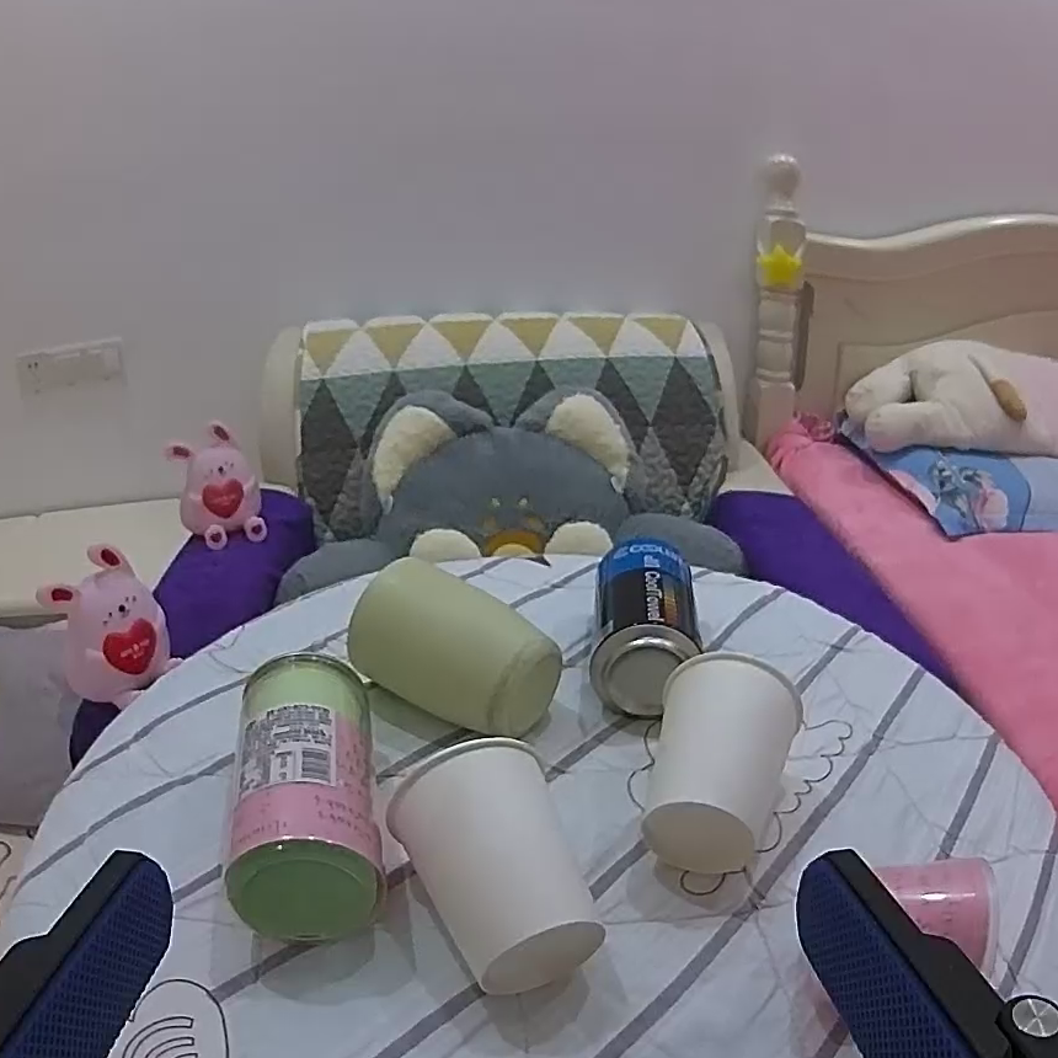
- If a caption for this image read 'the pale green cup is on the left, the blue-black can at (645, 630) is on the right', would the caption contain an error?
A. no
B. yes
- A
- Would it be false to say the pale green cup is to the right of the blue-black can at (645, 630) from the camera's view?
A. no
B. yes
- B
